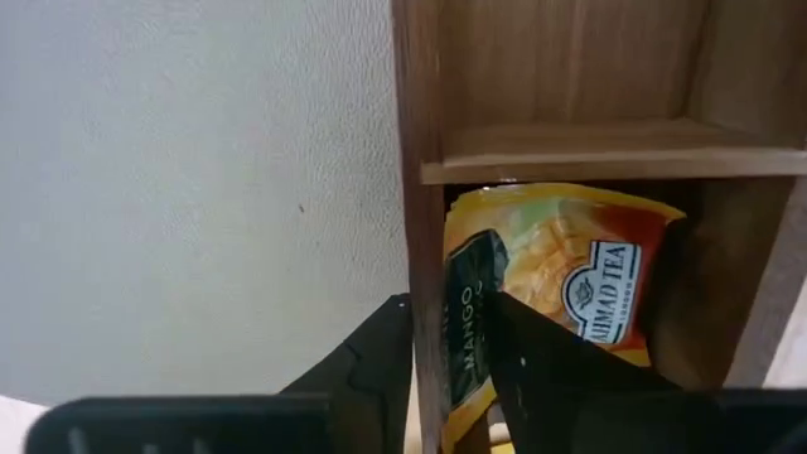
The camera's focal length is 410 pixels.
Query: gap between jaw tips and the packet? Tell me briefly.
Result: Estimated at 0.032 m.
